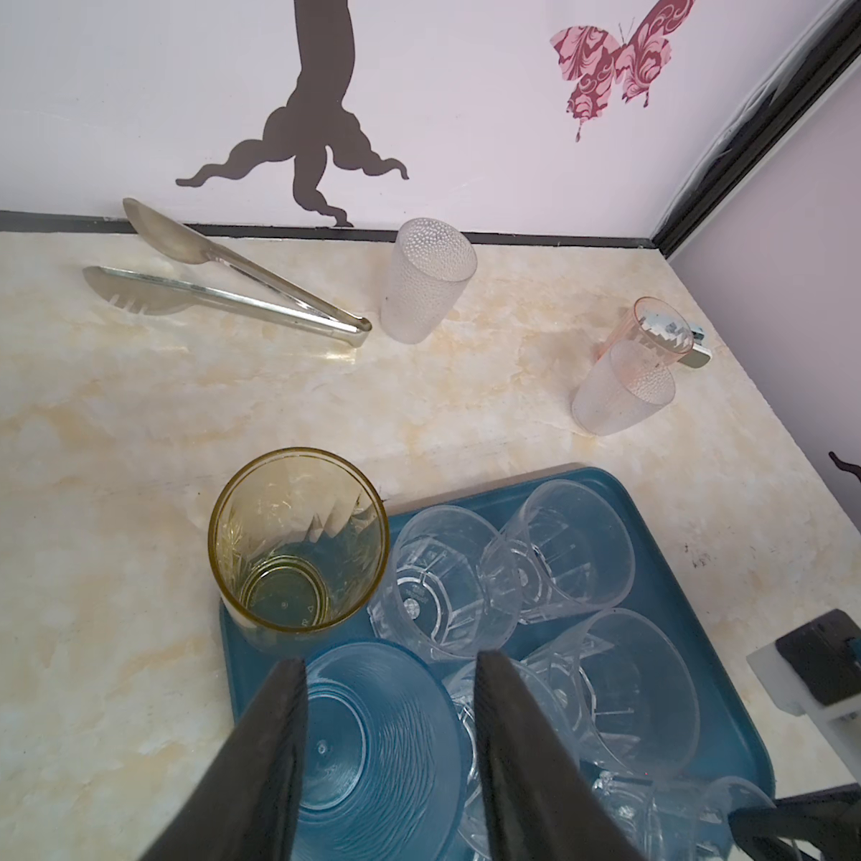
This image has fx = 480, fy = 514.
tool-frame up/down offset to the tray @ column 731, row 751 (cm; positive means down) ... 30.4
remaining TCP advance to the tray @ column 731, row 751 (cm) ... 16.2
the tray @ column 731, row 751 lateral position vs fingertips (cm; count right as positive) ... 27.1
